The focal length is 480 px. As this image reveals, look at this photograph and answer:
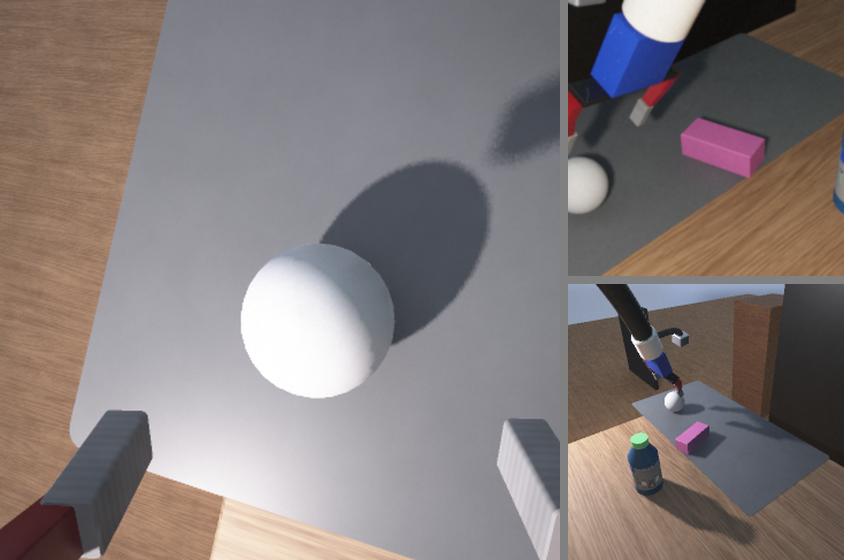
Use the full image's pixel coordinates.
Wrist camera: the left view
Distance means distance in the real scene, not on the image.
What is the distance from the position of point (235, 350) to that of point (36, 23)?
1289mm

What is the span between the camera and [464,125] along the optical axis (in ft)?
0.635

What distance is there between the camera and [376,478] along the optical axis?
0.636ft

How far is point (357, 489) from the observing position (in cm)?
19.6

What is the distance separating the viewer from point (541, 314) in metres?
0.178

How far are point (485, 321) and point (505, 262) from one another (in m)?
0.025

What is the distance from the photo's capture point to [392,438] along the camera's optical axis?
0.193 m

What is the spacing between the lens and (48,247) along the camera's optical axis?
3.658 ft

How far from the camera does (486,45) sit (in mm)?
193

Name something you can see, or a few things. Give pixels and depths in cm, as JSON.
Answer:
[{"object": "ball", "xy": [318, 321], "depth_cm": 15.0}]

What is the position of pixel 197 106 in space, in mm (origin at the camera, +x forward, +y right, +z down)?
(238, -40, -86)

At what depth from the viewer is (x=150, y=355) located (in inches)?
9.22

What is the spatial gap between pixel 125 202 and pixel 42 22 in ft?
3.939

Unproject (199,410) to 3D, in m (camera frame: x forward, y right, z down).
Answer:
(0.223, -0.036, 0.059)
